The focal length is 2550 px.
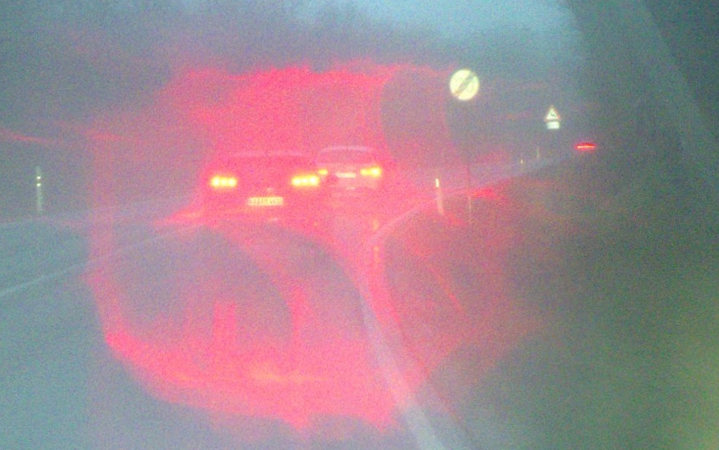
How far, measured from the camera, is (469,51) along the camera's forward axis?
156 ft

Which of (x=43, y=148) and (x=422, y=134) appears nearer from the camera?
(x=422, y=134)

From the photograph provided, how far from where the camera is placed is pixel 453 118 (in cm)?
4767

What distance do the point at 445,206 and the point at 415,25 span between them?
3379mm

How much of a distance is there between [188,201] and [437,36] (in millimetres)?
14177

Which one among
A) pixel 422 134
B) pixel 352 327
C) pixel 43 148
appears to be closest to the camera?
pixel 352 327

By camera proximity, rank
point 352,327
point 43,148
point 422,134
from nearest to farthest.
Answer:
point 352,327 < point 422,134 < point 43,148

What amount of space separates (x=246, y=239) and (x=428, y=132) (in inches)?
549

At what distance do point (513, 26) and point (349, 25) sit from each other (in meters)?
3.05

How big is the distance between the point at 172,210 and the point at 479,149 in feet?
47.2

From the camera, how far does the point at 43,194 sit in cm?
5843

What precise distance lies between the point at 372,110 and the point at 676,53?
14.2 metres

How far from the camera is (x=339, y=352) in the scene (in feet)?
112

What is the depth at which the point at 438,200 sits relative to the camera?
4769 centimetres

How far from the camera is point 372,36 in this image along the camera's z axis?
47.5m

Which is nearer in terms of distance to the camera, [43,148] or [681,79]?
[681,79]

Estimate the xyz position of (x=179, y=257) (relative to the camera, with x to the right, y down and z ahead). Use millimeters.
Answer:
(-2396, 426, 34062)

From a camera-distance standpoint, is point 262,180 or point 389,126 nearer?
point 262,180

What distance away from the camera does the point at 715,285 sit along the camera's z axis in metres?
9.08

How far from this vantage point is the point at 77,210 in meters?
58.5

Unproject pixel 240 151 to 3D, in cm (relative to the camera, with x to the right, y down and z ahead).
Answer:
(-160, -97, 3416)

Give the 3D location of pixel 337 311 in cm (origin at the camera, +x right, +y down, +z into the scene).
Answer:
(-29, 114, 3388)

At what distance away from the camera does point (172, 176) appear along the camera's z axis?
34067mm
